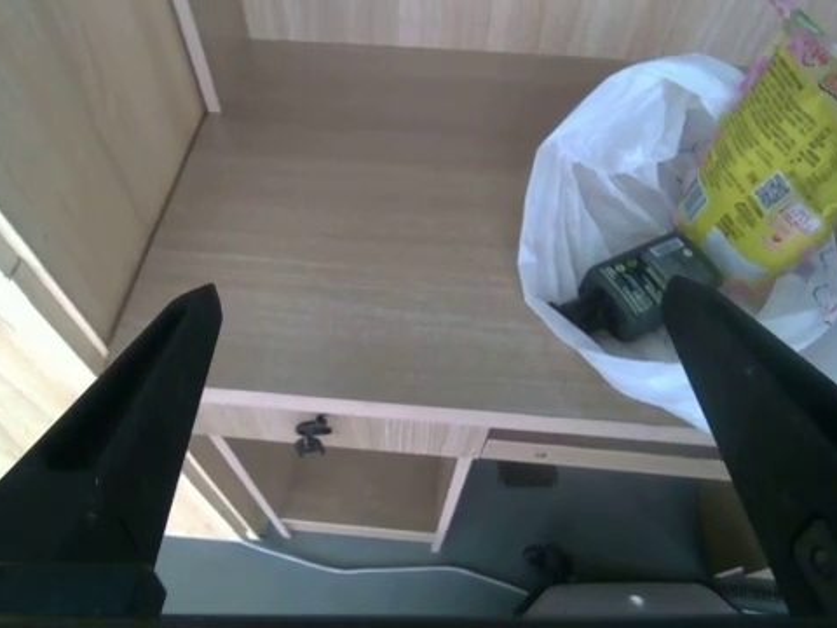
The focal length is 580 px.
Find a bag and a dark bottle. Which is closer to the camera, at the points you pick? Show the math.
Bag: at (619, 154), depth ≈ 52.3 cm
Dark bottle: at (616, 306), depth ≈ 42.8 cm
Compare the depths: 42.8 < 52.3
Closer to the camera: dark bottle
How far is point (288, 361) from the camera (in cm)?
43.2
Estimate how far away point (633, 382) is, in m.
0.384
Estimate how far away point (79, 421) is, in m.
0.089
